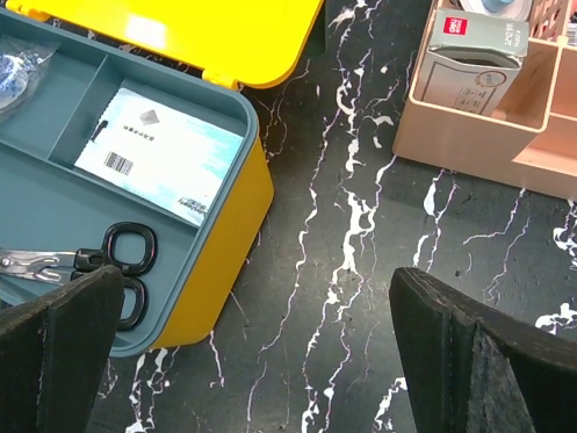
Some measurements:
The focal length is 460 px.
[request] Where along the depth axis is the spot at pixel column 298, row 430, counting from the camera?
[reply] 0.328 metres
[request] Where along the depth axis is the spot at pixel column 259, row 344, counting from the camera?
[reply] 0.346 metres
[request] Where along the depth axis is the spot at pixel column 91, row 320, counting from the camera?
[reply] 0.120 metres
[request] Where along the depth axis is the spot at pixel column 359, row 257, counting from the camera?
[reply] 0.356 metres
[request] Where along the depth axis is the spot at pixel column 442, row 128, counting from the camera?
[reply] 0.309 metres
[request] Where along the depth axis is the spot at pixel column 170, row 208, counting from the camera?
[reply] 0.260 metres
